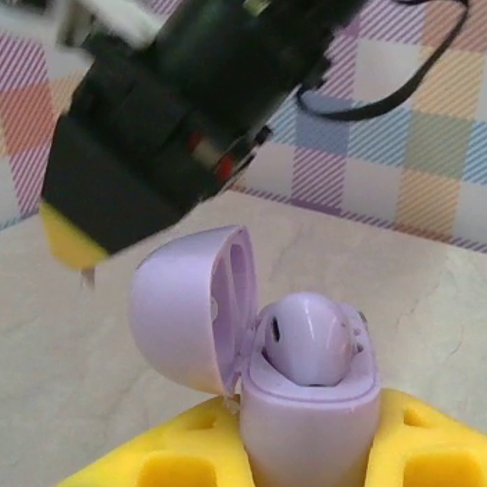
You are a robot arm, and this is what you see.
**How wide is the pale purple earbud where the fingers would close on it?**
0.013 metres

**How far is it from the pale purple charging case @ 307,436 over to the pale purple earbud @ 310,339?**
0.012 metres

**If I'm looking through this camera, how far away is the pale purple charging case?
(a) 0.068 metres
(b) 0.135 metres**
a

